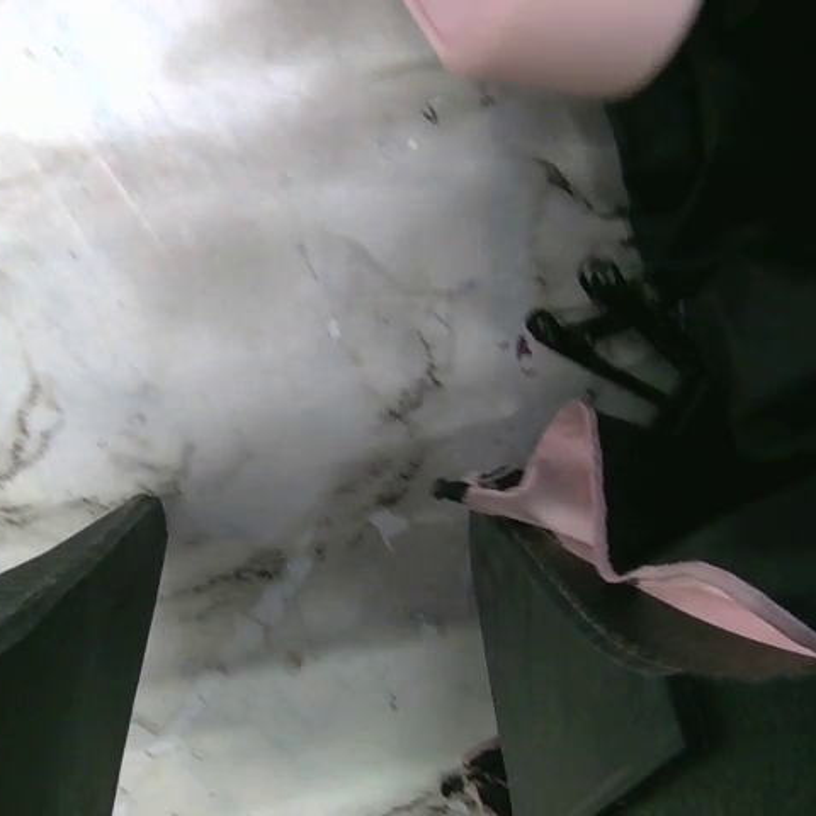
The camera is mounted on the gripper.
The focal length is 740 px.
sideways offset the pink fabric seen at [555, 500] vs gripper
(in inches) Right by 1.7in.
